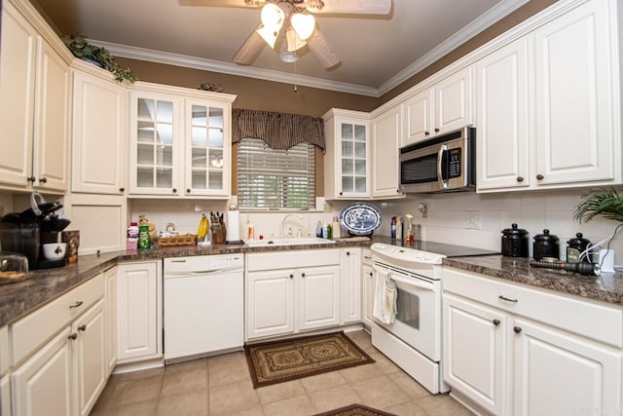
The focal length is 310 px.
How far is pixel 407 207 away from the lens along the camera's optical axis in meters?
3.34

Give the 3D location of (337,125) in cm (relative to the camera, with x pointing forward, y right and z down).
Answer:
(331, 28, -88)

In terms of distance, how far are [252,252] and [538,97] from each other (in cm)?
224

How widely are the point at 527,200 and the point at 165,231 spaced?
9.66 feet

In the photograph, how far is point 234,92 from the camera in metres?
3.23

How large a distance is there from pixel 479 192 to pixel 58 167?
2829mm

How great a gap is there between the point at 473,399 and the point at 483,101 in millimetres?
1875

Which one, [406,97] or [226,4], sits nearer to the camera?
[226,4]

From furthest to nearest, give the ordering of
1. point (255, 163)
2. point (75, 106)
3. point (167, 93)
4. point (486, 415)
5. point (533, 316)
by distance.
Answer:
point (255, 163)
point (167, 93)
point (75, 106)
point (486, 415)
point (533, 316)

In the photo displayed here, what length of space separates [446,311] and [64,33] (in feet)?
12.0

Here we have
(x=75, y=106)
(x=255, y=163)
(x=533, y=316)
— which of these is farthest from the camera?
(x=255, y=163)

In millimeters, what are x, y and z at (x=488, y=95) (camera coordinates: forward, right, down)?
(2072, 1180, -748)

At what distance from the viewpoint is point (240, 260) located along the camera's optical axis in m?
2.58

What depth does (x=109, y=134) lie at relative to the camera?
2.39m

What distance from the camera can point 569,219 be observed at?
1.90 meters

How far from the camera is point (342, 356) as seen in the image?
8.38ft

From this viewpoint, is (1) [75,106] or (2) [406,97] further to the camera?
(2) [406,97]

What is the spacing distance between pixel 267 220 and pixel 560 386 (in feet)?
8.40

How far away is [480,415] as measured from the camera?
6.00ft

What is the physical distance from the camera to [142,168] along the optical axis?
103 inches

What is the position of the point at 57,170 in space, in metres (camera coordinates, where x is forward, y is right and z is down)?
(2.01, -1.65, -0.25)

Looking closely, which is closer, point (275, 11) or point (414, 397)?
point (275, 11)

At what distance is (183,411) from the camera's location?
6.27 feet
